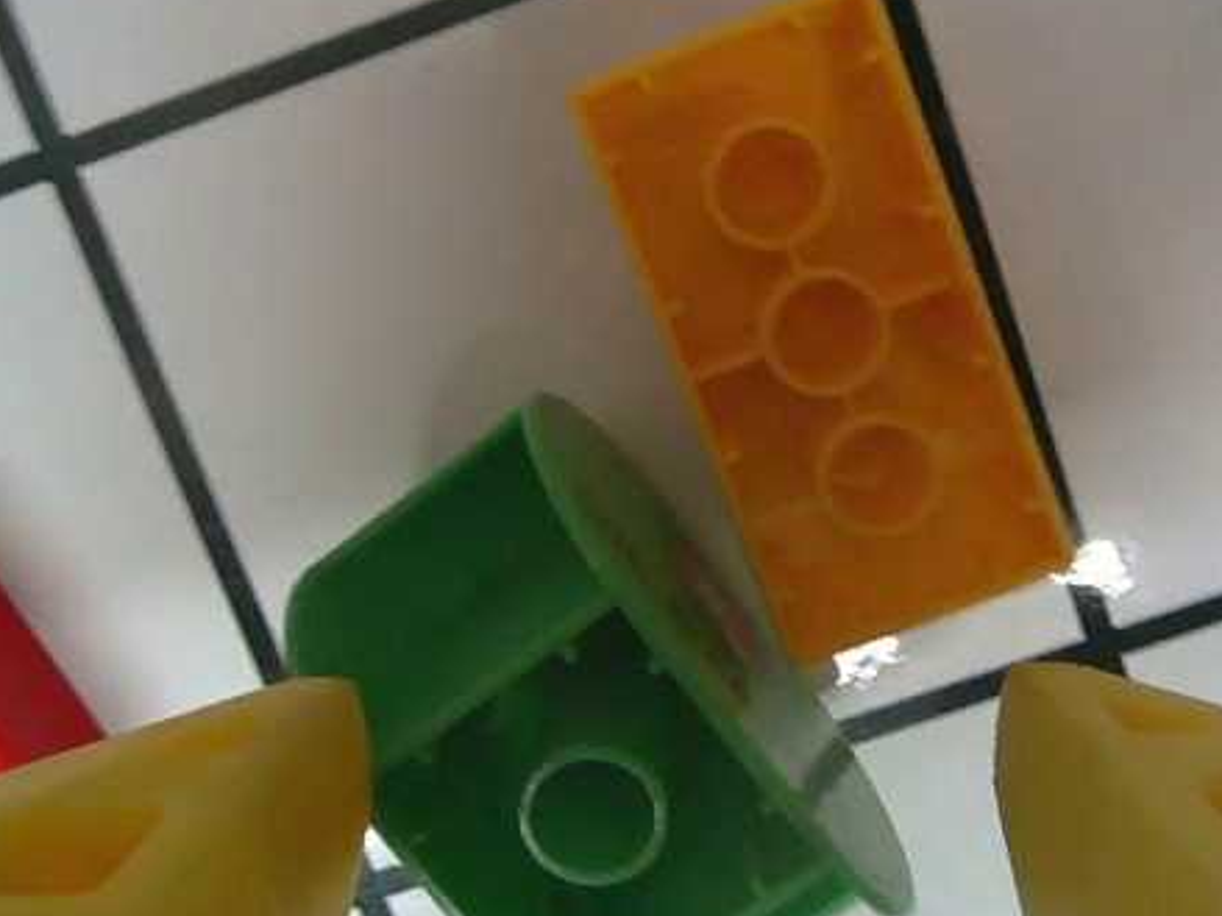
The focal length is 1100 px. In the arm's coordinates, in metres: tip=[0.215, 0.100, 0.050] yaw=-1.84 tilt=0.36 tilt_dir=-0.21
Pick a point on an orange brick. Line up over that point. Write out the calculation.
Orange brick: pixel (822, 321)
Going straight down, the gripper lands at: (678, 710)
Gap right in the image ≈ 0.015 m
Gap up in the image ≈ 0.033 m
Image right, in the arm's axes = (cos(yaw), sin(yaw)) = (cos(-1.84), sin(-1.84)) = (-0.266, -0.964)
Image up, in the arm's axes = (-sin(yaw), cos(yaw)) = (0.964, -0.266)
Move = gap right × image right + gap up × image up = 0.015 × (-0.266, -0.964) + 0.033 × (0.964, -0.266) = (0.028, -0.023) m
Target = tip + move = (0.215, 0.100) + (0.028, -0.023) = (0.243, 0.077) m
Length of the move = √(0.028² + (-0.023)²) = 0.036 m
Lined up to begin with (within 0.02 m)? 0.036 ≥ 0.02, so no
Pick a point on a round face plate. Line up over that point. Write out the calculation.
Round face plate: pixel (572, 764)
Going straight down, the gripper lands at: (678, 710)
Gap right in the image ≈ -0.009 m
Gap up in the image ≈ -0.005 m
Image right, in the arm's axes = (cos(yaw), sin(yaw)) = (cos(-1.84), sin(-1.84)) = (-0.266, -0.964)
Image up, in the arm's axes = (-sin(yaw), cos(yaw)) = (0.964, -0.266)
Move = gap right × image right + gap up × image up = -0.009 × (-0.266, -0.964) + (-0.005) × (0.964, -0.266) = (-0.002, 0.010) m
Target = tip + move = (0.215, 0.100) + (-0.002, 0.010) = (0.213, 0.110) m
Length of the move = √((-0.002)² + 0.010²) = 0.010 m
Lined up to begin with (within 0.02 m)? 0.010 < 0.02, so yes
